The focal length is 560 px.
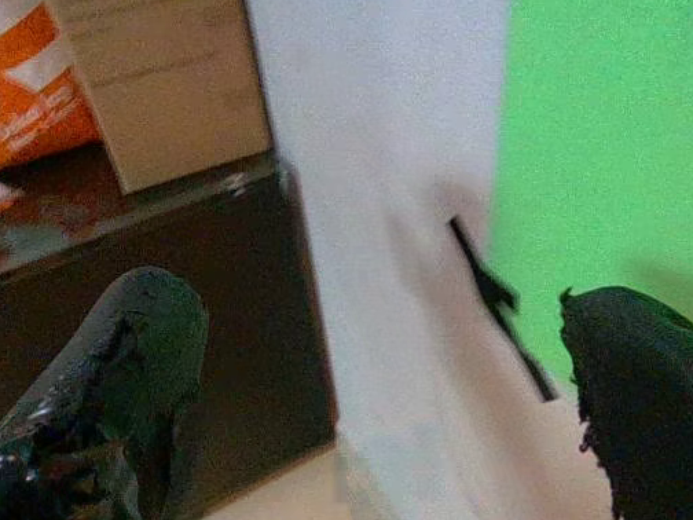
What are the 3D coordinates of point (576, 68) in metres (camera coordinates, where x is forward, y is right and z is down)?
(0.225, 0.094, -0.078)

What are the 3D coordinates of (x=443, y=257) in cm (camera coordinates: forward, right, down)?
(38.4, 6.7, -0.1)

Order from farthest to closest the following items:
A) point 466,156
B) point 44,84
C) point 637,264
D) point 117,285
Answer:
point 44,84 > point 466,156 > point 637,264 > point 117,285

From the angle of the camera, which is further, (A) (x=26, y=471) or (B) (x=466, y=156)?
(B) (x=466, y=156)

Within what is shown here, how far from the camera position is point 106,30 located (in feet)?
1.623

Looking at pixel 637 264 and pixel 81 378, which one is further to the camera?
pixel 637 264

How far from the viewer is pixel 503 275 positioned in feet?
1.084

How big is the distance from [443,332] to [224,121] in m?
0.327

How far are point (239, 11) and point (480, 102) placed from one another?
1.121 ft

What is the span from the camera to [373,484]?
856 mm

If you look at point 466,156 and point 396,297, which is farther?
point 396,297

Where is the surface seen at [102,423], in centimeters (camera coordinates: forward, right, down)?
(6.4, -2.8, 1.9)

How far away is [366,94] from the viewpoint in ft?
1.264

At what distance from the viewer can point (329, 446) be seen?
0.903 metres

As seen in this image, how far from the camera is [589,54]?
0.712 ft

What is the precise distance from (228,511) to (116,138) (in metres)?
0.602

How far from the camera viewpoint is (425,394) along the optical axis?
1.726 ft

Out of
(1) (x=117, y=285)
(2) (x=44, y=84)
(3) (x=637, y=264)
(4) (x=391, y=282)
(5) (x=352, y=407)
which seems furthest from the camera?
(5) (x=352, y=407)

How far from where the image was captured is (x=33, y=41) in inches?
23.43

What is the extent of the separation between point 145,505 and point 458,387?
1.331 feet

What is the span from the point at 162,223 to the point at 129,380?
20.33 inches

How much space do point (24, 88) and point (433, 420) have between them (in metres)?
0.565

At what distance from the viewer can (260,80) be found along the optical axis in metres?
0.571
